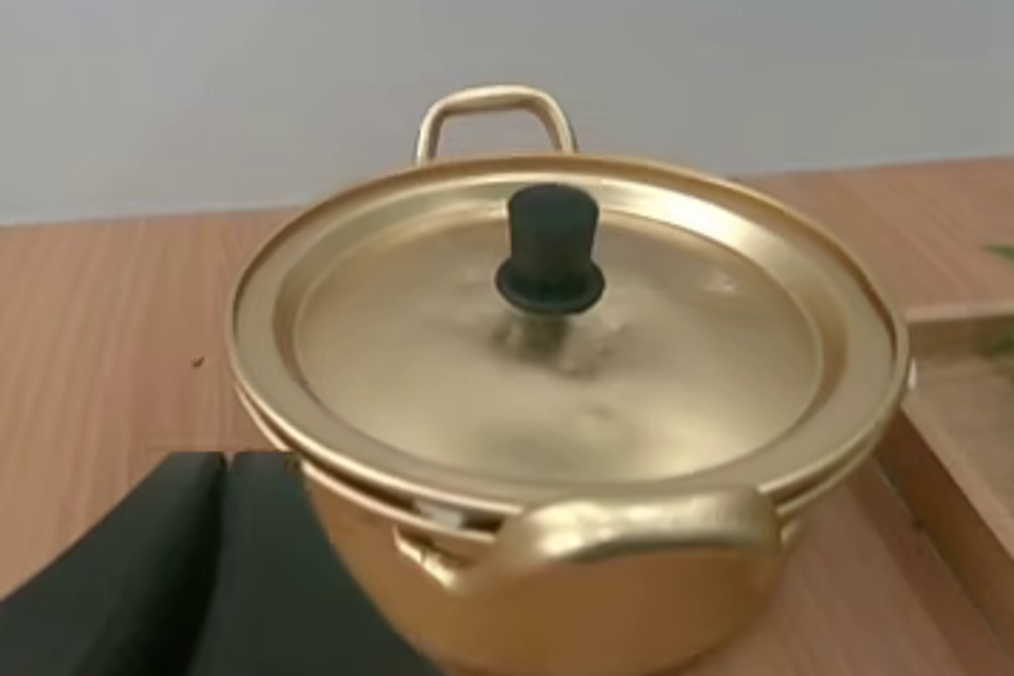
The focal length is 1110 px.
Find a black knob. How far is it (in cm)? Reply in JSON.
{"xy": [549, 248], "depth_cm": 27.5}
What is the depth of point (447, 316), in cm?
28.9
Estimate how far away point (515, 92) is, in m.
0.371
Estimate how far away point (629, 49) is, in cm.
47.3
